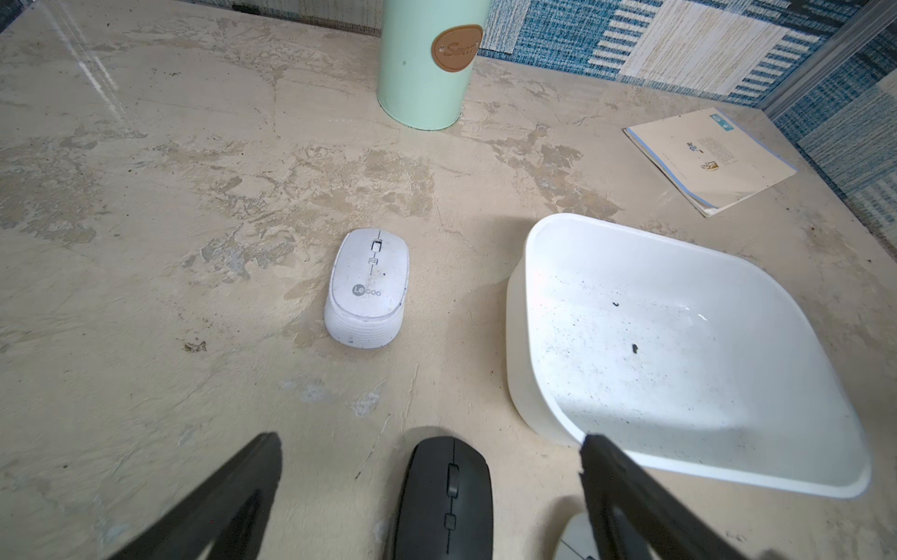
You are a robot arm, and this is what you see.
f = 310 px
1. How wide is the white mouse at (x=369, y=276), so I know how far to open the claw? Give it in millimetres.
around 54 mm
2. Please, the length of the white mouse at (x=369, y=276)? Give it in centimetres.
around 9.4 cm
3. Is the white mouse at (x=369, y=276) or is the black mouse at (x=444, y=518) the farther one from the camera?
the white mouse
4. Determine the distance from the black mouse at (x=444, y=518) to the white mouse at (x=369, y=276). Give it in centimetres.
around 14.5 cm
